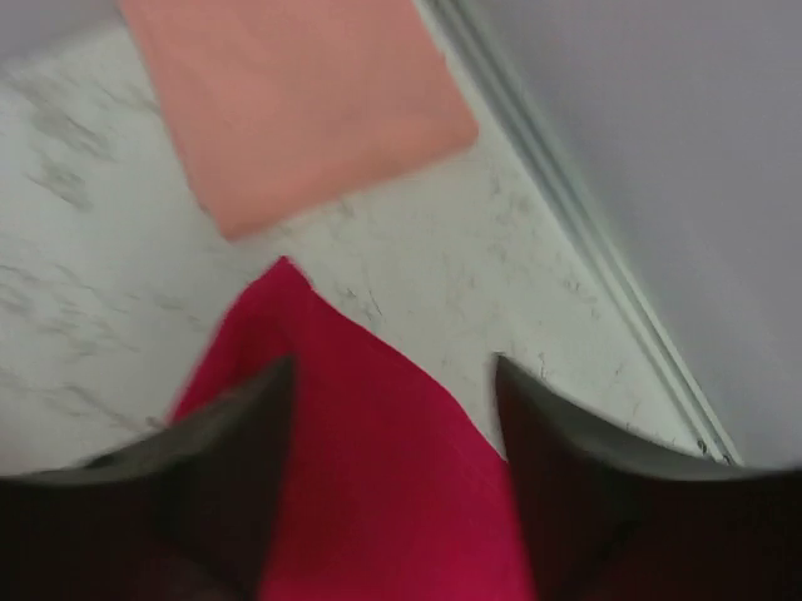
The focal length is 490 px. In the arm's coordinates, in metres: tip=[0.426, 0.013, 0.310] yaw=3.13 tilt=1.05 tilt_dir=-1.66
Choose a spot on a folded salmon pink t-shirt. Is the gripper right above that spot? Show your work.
Folded salmon pink t-shirt: at (288, 100)
Spot straight below the gripper: (351, 383)
Error right in the image: about -0.059 m
Error up in the image: about 0.235 m
Image right, in the arm's axes = (cos(yaw), sin(yaw)) = (cos(3.13), sin(3.13)) = (-1.000, 0.012)
Image up, in the arm's axes = (-sin(yaw), cos(yaw)) = (-0.012, -1.000)
Move = error right * image right + error up * image up = -0.059 * (-1.000, 0.012) + 0.235 * (-0.012, -1.000) = (0.056, -0.236) m
Target = tip + move = (0.426, 0.013) + (0.056, -0.236) = (0.482, -0.223) m
Length of the move = sqrt(0.056^2 + (-0.236)^2) = 0.243 m
Lined up (within 0.02 m)? 0.243 >= 0.02, so no
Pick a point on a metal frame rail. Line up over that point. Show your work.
Metal frame rail: at (589, 212)
Spot straight below the gripper: (351, 383)
Error right in the image: about 0.234 m
Error up in the image: about 0.168 m
Image right, in the arm's axes = (cos(yaw), sin(yaw)) = (cos(3.13), sin(3.13)) = (-1.000, 0.012)
Image up, in the arm's axes = (-sin(yaw), cos(yaw)) = (-0.012, -1.000)
Move = error right * image right + error up * image up = 0.234 * (-1.000, 0.012) + 0.168 * (-0.012, -1.000) = (-0.236, -0.165) m
Target = tip + move = (0.426, 0.013) + (-0.236, -0.165) = (0.190, -0.152) m
Length of the move = sqrt((-0.236)^2 + (-0.165)^2) = 0.288 m
Lined up already (within 0.02 m)? 0.288 >= 0.02, so no
